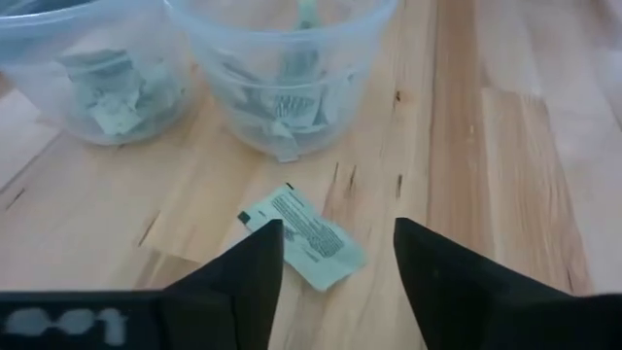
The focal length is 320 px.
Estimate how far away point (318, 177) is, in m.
0.180
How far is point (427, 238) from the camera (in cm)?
8.7
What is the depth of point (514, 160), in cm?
19.2
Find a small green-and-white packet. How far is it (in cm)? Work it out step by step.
Pixel: (306, 236)
Opposite edges: (262, 199), (347, 275)
Span in pixels = √((347 − 262)² + (275 − 199)²) = 114 px
True span ≈ 6.0 cm
Distance = focal length × true span ÷ span in pixels = 320 × 6.0 ÷ 114 = 16.8 cm
